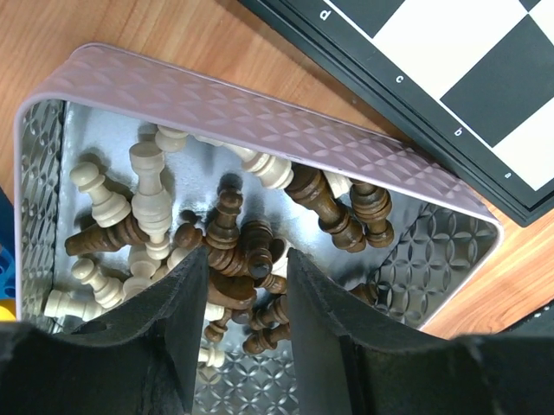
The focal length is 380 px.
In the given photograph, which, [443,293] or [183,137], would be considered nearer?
[183,137]

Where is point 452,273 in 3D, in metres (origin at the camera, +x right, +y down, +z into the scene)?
(0.076, 0.029, 0.168)

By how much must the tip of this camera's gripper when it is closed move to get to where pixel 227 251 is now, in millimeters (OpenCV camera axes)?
(-12, 2, 27)

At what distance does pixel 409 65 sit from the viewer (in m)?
0.131

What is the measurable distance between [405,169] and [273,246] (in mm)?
68

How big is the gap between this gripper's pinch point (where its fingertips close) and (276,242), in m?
0.031

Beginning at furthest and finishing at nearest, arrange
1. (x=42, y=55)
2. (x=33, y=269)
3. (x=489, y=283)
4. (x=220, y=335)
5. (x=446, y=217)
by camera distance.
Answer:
1. (x=489, y=283)
2. (x=220, y=335)
3. (x=446, y=217)
4. (x=33, y=269)
5. (x=42, y=55)

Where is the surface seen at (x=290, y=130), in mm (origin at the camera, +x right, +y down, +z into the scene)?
(4, -26, 128)

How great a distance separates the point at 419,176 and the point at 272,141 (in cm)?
6.0

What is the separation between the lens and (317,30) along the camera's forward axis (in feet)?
0.396

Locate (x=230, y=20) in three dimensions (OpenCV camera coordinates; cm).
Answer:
(-1.7, -6.7, 13.4)

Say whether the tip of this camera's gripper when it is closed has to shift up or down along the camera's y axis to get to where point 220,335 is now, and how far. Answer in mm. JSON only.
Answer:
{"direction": "down", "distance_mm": 51}

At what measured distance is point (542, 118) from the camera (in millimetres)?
150

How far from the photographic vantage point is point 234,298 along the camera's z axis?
18.0 cm

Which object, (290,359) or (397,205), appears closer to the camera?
(397,205)

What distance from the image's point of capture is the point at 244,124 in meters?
0.118

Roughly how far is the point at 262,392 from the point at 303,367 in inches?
6.02

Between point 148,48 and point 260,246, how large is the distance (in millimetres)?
94

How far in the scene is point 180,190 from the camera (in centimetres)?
16.9

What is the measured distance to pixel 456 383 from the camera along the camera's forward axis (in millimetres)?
37

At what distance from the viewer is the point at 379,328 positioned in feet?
0.246

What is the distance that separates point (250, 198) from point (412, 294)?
0.092 meters

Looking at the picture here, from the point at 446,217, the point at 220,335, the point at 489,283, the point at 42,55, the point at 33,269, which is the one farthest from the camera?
the point at 489,283

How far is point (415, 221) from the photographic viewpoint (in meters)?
0.198

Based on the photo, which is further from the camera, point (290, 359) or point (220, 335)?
point (290, 359)

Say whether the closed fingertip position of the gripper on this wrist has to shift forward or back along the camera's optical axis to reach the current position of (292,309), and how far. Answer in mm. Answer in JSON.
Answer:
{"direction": "back", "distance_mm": 24}

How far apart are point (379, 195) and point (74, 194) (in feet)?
0.442
